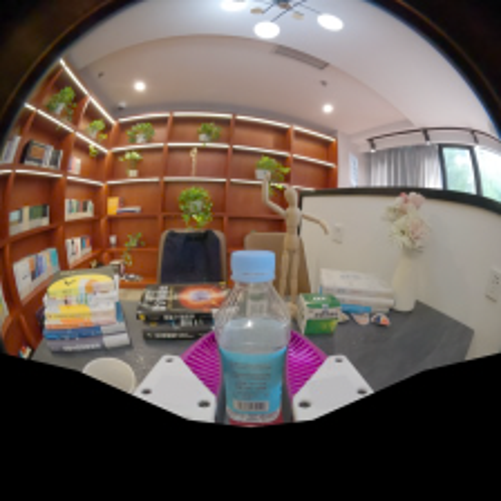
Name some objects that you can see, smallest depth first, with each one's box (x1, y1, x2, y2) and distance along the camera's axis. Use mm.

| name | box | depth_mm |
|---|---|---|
| white cup | [83, 358, 136, 394] | 162 |
| green and white box | [297, 293, 340, 335] | 391 |
| book | [136, 282, 230, 322] | 408 |
| wooden mannequin figure | [262, 172, 329, 318] | 446 |
| white vase | [391, 248, 420, 311] | 448 |
| book | [320, 268, 394, 300] | 520 |
| black chair | [157, 228, 226, 284] | 973 |
| green potted plant | [125, 123, 154, 143] | 1781 |
| green potted plant | [119, 150, 143, 177] | 1844 |
| book | [107, 197, 123, 215] | 1963 |
| green potted plant | [197, 123, 221, 143] | 2002 |
| green potted plant | [121, 233, 145, 266] | 2103 |
| green potted plant | [179, 186, 212, 228] | 2115 |
| green potted plant | [255, 157, 291, 195] | 2164 |

